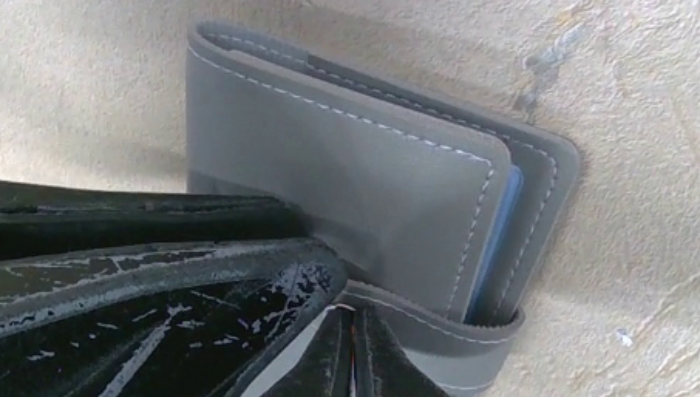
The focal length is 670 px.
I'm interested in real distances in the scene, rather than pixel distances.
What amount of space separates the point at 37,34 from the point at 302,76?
0.252 ft

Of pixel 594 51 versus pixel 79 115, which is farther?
pixel 79 115

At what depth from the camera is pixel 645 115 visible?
11.9cm

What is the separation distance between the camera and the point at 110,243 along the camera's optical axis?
4.71 inches

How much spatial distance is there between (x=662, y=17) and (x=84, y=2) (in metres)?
0.121

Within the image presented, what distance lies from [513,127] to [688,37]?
0.107 feet

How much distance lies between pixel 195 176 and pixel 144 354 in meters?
0.052

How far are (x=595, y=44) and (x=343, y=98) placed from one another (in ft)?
0.149

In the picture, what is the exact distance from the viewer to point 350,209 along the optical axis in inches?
5.42

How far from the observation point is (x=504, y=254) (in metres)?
0.141

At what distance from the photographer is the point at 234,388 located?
12.5 centimetres

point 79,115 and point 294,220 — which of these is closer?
point 294,220

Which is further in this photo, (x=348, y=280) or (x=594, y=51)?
(x=348, y=280)

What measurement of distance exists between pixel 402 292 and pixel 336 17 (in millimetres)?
57

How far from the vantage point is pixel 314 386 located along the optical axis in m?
0.094

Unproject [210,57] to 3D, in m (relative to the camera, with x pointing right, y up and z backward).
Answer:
(-0.028, 0.028, -0.137)

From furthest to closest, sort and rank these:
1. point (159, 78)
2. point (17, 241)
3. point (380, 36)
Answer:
1. point (159, 78)
2. point (380, 36)
3. point (17, 241)

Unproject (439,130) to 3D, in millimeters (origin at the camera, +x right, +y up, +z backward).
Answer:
(16, 12, -123)

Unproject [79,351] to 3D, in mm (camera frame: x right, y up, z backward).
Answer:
(-42, -24, -103)

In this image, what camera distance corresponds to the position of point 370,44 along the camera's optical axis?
5.25 inches

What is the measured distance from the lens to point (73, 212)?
116 millimetres

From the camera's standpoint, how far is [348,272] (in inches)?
5.69

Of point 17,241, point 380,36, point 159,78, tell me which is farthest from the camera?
point 159,78
